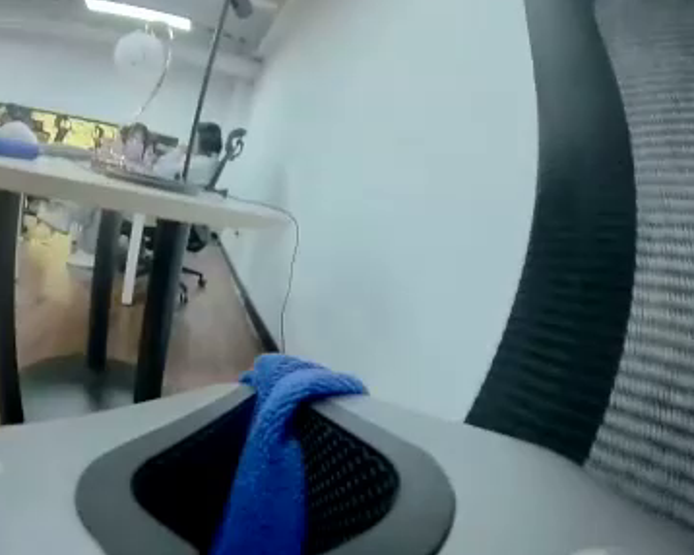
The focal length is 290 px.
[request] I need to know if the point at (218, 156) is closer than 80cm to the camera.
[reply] no
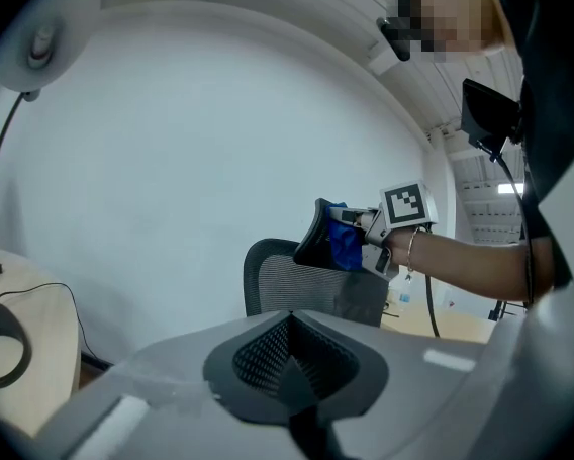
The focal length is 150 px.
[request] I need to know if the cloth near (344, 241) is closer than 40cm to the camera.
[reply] yes
